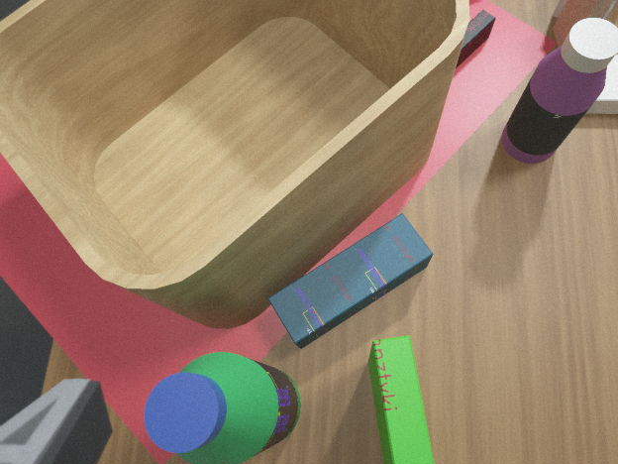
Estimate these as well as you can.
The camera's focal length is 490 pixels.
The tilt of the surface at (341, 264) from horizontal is 0°.
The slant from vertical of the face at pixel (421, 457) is 90°.
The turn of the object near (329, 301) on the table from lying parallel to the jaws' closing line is 33°.
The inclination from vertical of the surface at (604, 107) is 0°.
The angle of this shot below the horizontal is 70°.
